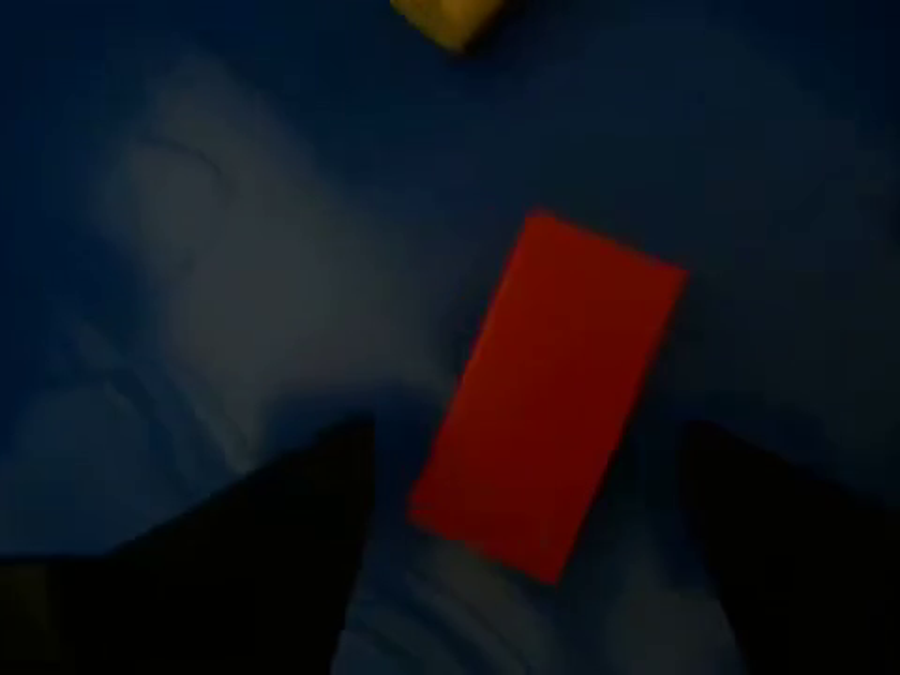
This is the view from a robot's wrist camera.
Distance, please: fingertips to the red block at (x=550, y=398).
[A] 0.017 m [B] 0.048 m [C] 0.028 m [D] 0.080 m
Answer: [A] 0.017 m
